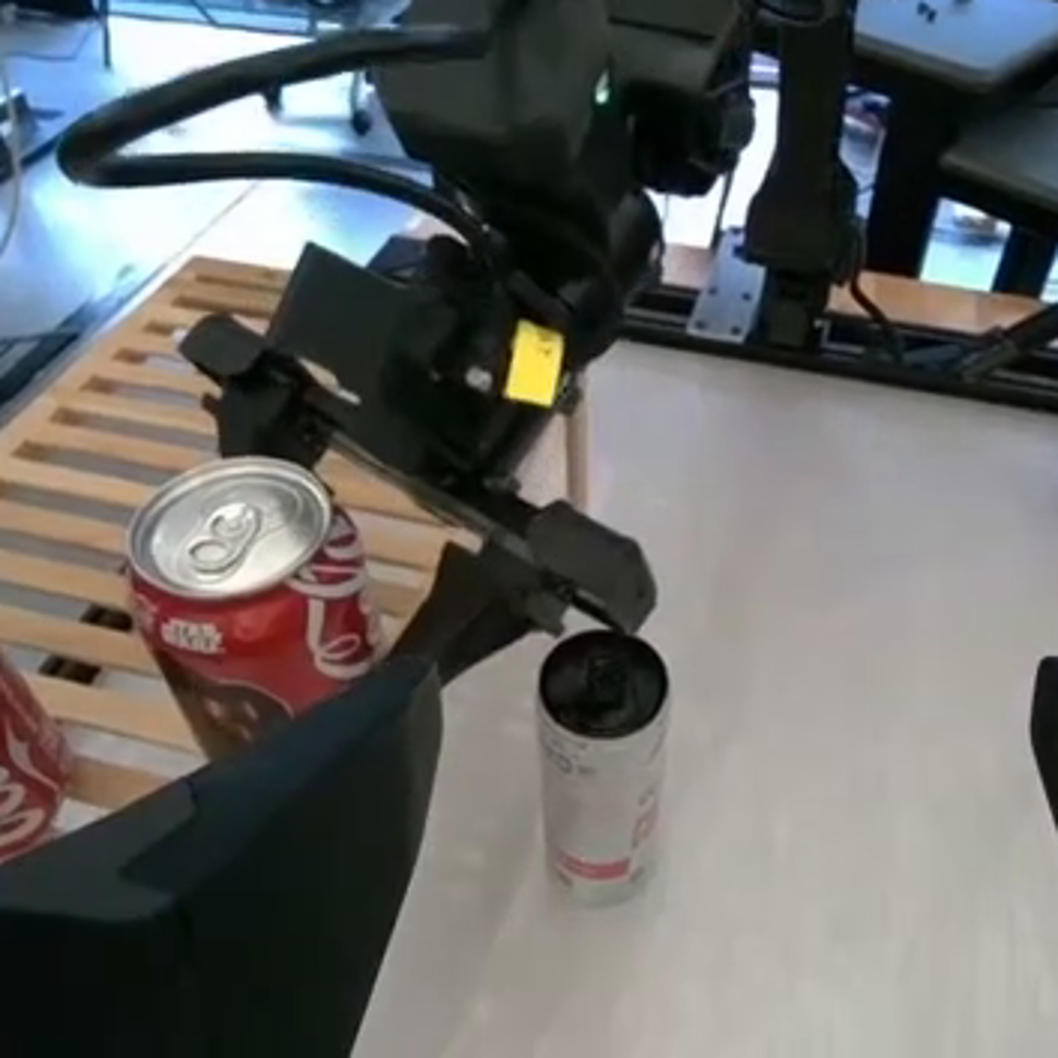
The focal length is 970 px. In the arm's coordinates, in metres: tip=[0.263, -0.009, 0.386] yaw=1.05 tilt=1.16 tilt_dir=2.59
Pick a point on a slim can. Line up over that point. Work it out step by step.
Slim can: pixel (606, 678)
Where the gripper would land: below the picture
Error right in the picture ≈ -0.008 m
Error up in the picture ≈ 0.182 m
Picture right, in the arm's axes = (cos(yaw), sin(yaw)) = (cos(1.05), sin(1.05)) = (0.498, 0.867)
Picture up, in the arm's axes = (-sin(yaw), cos(yaw)) = (-0.867, 0.498)
Move = error right * picture right + error up * picture up = -0.008 * (0.498, 0.867) + 0.182 * (-0.867, 0.498) = (-0.162, 0.084) m
Target = tip + move = (0.263, -0.009) + (-0.162, 0.084) = (0.101, 0.075) m
Length of the move = sqrt((-0.162)^2 + 0.084^2) = 0.182 m
Lined up to begin with (within 0.02 m)? 0.182 >= 0.02, so no
